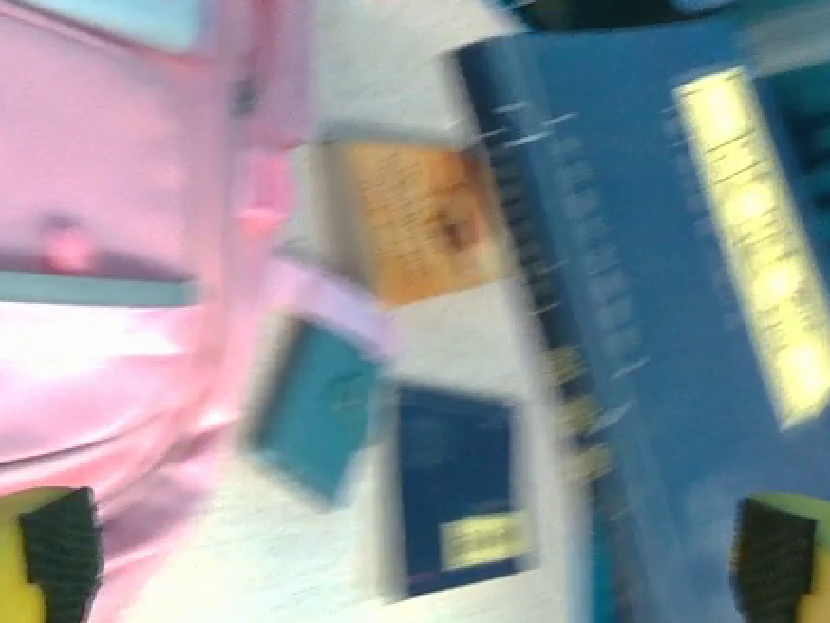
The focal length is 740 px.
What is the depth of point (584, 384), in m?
0.123
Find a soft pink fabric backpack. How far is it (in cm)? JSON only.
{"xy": [50, 12], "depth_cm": 25.5}
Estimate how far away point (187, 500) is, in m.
0.278
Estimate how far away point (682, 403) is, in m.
0.143
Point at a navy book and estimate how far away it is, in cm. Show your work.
Location: (464, 523)
Opposite edges: (460, 394), (466, 583)
Span in the image = sqrt((466 - 460)**2 + (583 - 394)**2) = 189 px
Real span ~ 13.3 cm
Distance from the camera = focal length * real span / span in the image = 740 * 13.3 / 189 = 52.1 cm
